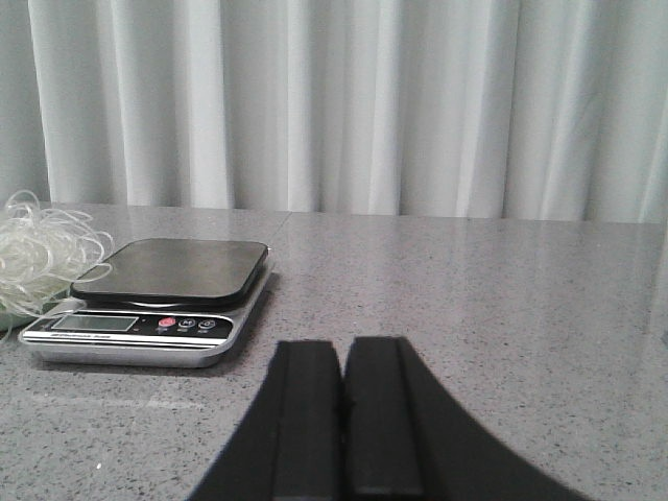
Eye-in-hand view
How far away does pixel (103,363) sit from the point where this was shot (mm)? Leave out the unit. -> 352
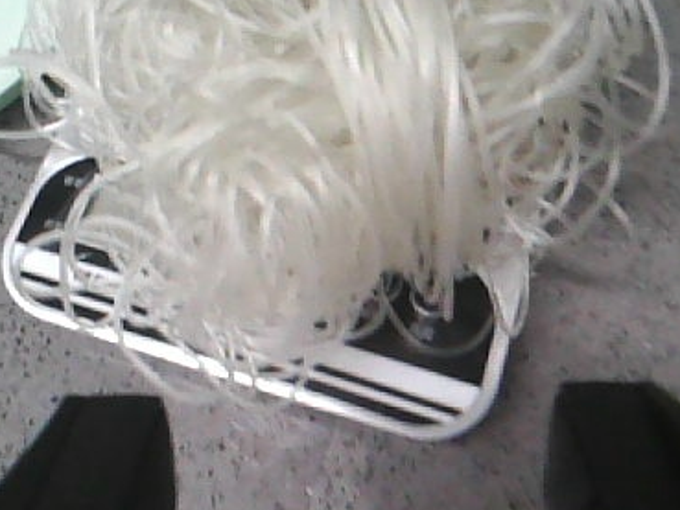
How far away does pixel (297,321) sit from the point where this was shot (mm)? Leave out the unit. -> 221
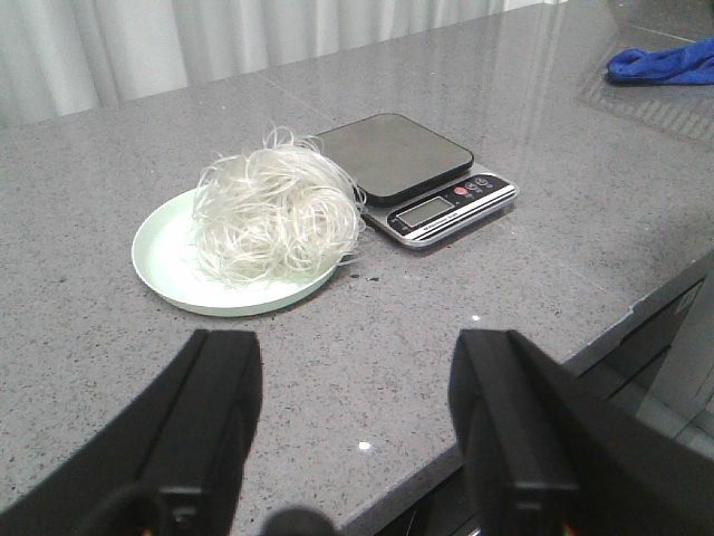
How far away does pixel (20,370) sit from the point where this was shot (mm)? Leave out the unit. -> 380
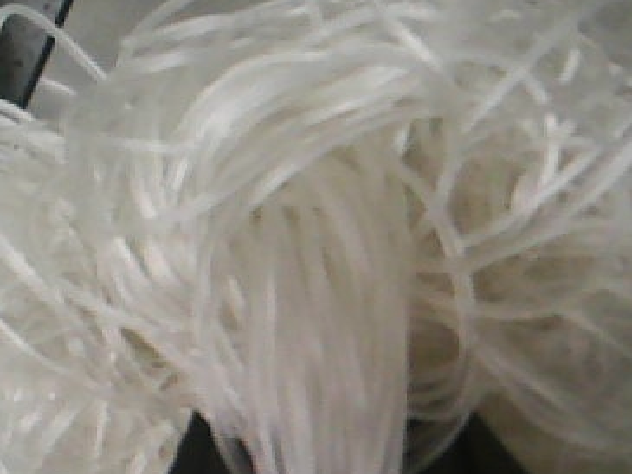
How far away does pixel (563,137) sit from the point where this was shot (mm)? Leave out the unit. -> 118
